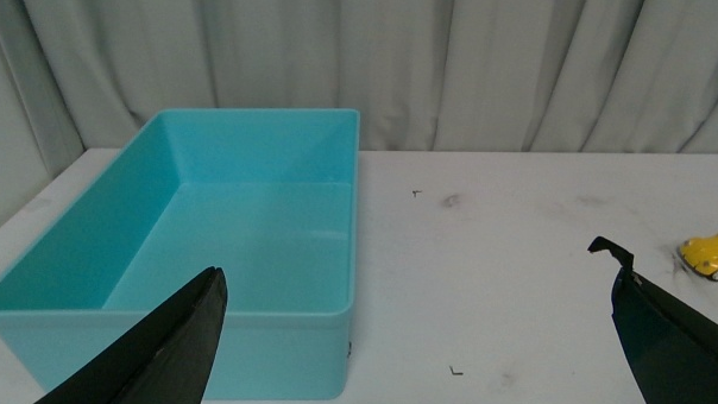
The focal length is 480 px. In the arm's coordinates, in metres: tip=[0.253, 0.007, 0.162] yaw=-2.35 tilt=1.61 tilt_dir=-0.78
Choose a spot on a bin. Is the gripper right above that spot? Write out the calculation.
Bin: at (284, 354)
Spot straight below the gripper: below the picture
Error right in the picture ≈ -0.059 m
Error up in the picture ≈ 0.147 m
Picture right, in the arm's axes = (cos(yaw), sin(yaw)) = (cos(-2.35), sin(-2.35)) = (-0.703, -0.711)
Picture up, in the arm's axes = (-sin(yaw), cos(yaw)) = (0.711, -0.703)
Move = error right · picture right + error up · picture up = -0.059 · (-0.703, -0.711) + 0.147 · (0.711, -0.703) = (0.146, -0.061) m
New position = tip + move = (0.253, 0.007) + (0.146, -0.061) = (0.399, -0.054) m
Length of the move = √(0.146² + (-0.061)²) = 0.158 m
Lined up (within 0.02 m)? 0.158 ≥ 0.02, so no
